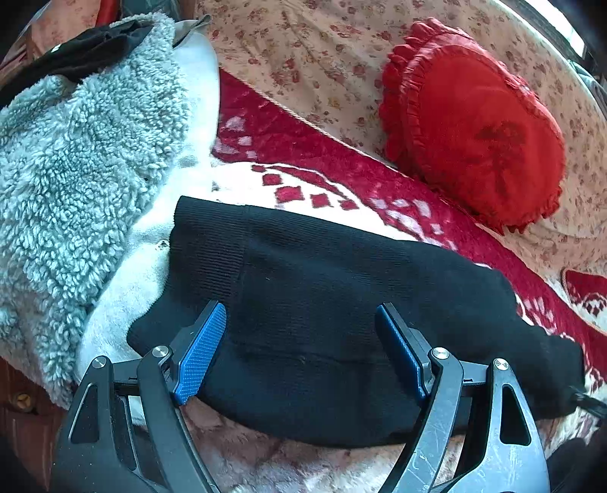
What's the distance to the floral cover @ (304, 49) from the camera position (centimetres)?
Looks like 33.8 centimetres.
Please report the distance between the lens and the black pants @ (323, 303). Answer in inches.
The black pants @ (323, 303) sits about 5.1 inches away.
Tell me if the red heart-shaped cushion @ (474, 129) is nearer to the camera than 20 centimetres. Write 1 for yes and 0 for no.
0
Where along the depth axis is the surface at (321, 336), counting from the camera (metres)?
Around 0.120 metres.
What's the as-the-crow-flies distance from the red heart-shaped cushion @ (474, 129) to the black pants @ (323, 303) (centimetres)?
Around 34.0 centimetres.
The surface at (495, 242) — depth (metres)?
Depth: 0.260 metres.
